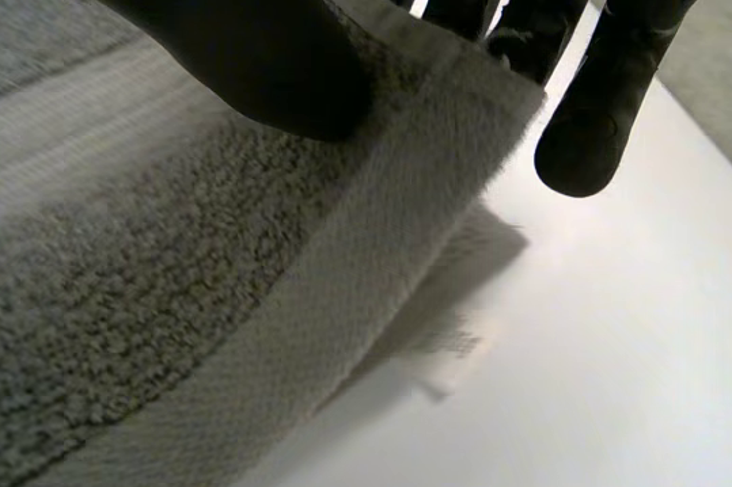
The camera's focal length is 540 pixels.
[request] Estimate how far from the lens the small white tag @ (455,342) is.
Options: 101 mm | 213 mm
[reply] 213 mm
[request] Tell me the width of the small white tag @ (455,342) in the real world. (in millimetres)
[reply] 25 mm.
